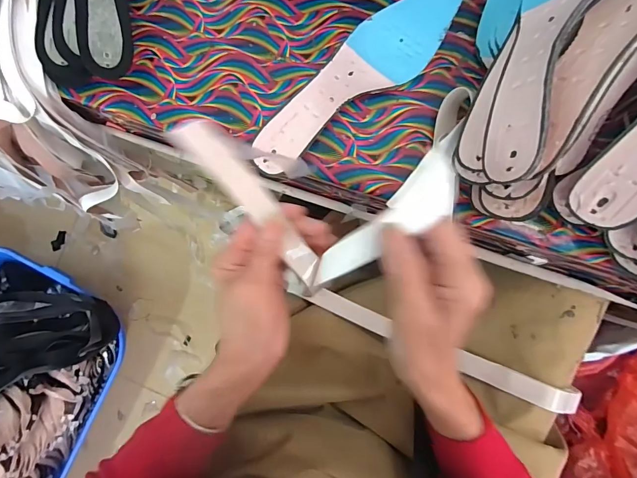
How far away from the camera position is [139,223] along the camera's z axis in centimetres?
104.9

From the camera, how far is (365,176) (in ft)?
1.157

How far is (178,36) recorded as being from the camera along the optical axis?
36.6 cm

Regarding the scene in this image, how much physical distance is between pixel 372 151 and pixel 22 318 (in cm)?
95.2

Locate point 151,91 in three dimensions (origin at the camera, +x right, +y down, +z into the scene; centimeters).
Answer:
(-18.1, -15.9, 36.0)

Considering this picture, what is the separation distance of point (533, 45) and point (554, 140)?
3.16 inches

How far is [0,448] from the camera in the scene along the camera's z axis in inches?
31.09

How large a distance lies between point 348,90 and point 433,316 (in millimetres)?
226

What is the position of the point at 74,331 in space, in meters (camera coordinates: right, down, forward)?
(-0.597, 0.223, 0.842)

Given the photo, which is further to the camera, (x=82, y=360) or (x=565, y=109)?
(x=82, y=360)

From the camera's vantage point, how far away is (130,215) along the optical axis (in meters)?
1.059

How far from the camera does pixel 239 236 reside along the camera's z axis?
291 millimetres

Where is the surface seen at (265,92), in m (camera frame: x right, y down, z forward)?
(-0.057, -0.153, 0.361)

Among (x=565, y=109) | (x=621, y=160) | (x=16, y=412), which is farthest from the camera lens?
(x=16, y=412)

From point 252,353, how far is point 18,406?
88.5 cm

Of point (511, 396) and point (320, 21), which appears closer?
point (320, 21)

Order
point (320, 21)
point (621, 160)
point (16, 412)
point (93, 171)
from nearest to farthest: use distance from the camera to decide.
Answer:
point (621, 160) → point (320, 21) → point (93, 171) → point (16, 412)

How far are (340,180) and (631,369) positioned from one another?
0.857m

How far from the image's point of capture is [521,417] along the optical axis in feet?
1.412

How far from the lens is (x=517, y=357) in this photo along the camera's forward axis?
43.6 centimetres

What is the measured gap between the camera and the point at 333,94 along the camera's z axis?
1.146ft

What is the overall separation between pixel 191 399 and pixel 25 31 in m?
0.386

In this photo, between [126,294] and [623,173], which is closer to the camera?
[623,173]
